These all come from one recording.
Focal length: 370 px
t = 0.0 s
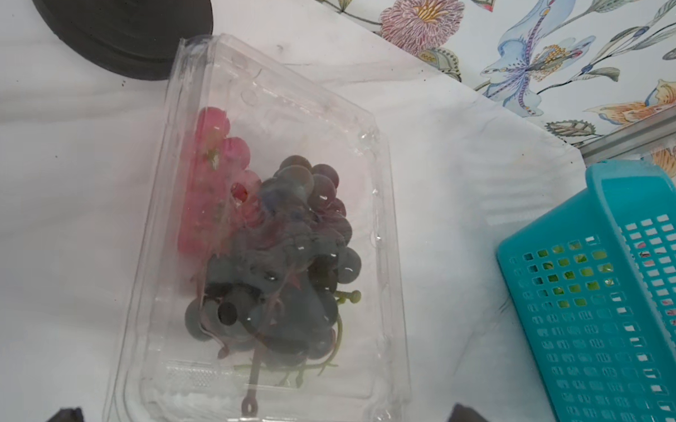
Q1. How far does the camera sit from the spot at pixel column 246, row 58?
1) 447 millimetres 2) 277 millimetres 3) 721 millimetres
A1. 2

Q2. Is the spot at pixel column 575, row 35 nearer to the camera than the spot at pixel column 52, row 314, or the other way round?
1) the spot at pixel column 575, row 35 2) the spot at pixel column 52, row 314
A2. 2

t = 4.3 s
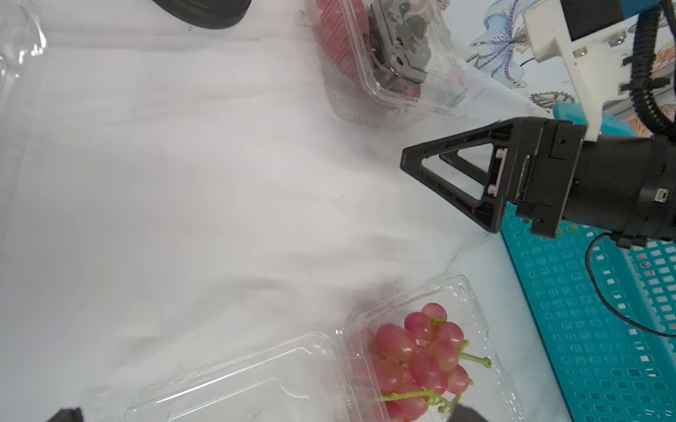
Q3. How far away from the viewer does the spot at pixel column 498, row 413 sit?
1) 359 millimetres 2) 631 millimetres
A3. 1

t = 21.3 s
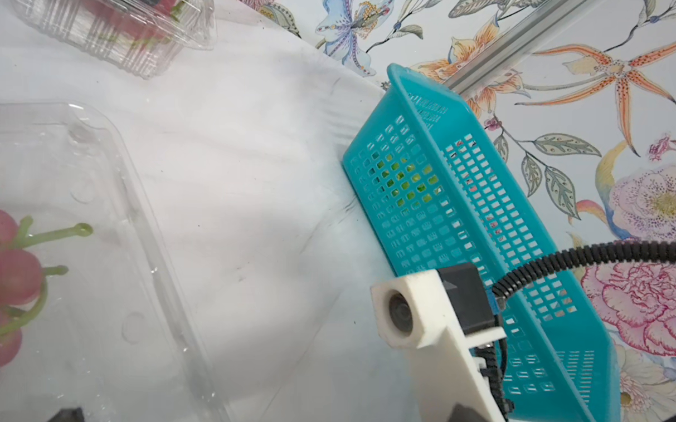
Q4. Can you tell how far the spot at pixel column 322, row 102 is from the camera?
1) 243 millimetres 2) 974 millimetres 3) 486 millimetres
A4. 3

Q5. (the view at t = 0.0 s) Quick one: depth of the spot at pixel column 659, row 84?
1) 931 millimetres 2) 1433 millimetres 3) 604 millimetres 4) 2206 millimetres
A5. 3

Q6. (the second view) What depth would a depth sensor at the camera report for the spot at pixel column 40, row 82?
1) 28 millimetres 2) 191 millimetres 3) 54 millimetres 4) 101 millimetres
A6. 2

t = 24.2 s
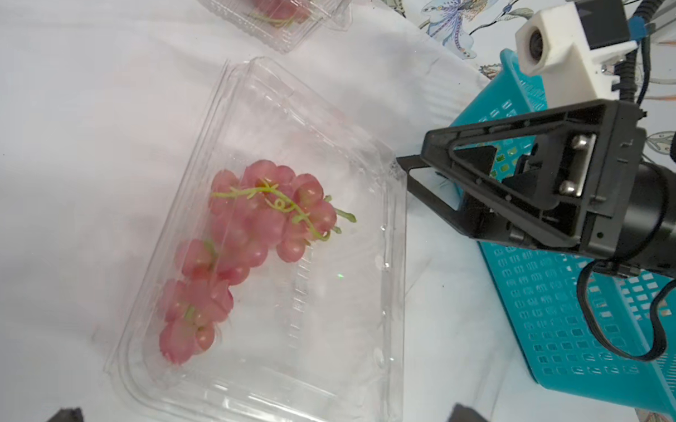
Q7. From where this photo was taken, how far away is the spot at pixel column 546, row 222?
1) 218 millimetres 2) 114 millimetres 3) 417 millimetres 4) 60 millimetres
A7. 1

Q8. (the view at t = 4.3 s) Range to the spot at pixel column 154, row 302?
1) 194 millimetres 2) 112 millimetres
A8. 1

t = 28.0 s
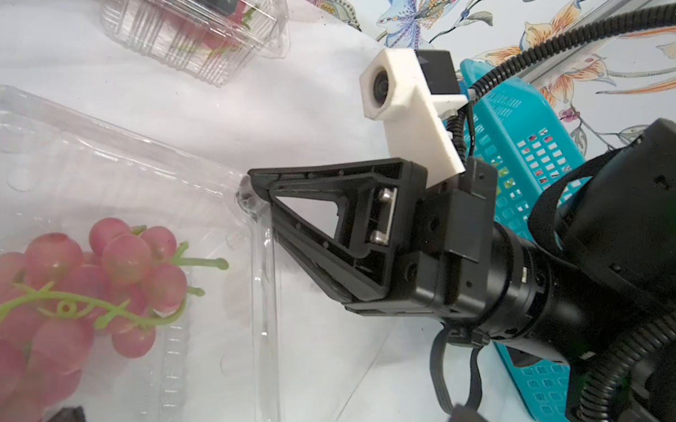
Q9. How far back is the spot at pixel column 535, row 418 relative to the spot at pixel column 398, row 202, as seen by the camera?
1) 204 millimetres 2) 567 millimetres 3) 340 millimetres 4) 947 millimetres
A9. 1

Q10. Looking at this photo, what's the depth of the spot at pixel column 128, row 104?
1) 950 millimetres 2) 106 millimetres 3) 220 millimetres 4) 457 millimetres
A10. 3

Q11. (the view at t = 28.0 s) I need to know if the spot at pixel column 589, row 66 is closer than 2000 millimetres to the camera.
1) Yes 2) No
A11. 1

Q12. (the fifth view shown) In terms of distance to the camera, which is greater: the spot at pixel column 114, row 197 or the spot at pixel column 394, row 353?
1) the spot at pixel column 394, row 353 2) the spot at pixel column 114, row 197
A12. 1

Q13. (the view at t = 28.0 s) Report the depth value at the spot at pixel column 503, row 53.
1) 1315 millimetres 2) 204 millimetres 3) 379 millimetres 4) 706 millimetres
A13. 4

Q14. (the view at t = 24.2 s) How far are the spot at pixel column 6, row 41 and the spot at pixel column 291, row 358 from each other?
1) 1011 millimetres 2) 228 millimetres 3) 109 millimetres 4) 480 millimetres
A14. 2

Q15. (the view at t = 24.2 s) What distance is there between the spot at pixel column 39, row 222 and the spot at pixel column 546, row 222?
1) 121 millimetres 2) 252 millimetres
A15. 2

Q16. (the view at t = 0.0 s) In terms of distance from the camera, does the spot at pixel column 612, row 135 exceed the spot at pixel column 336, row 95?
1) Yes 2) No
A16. 1

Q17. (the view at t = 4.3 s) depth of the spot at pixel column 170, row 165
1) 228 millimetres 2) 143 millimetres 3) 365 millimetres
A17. 1

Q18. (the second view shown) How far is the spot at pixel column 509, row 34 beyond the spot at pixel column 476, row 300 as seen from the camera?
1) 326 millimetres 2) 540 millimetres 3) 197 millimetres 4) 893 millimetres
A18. 3

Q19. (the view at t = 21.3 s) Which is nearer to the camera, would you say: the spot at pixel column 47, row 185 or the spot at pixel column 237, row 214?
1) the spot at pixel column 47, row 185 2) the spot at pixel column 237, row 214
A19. 1

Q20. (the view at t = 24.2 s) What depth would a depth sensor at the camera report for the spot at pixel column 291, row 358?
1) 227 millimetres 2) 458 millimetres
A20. 1

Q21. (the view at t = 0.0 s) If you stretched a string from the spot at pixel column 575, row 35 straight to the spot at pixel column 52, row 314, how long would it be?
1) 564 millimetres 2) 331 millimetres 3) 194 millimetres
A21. 1

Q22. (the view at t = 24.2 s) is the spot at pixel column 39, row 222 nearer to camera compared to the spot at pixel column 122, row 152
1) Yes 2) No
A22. 1

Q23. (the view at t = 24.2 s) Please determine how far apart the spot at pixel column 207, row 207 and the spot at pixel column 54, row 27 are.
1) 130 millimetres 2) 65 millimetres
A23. 1

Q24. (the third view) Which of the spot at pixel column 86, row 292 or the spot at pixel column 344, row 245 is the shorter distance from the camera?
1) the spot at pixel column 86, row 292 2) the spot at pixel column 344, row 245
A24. 1

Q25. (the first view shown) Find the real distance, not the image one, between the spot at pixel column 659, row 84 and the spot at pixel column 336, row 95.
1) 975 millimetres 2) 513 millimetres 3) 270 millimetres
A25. 2

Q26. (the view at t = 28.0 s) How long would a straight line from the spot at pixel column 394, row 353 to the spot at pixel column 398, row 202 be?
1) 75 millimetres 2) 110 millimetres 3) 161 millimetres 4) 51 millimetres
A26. 3

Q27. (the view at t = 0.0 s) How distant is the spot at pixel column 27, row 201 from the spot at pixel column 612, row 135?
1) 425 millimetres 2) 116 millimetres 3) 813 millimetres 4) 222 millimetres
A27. 3

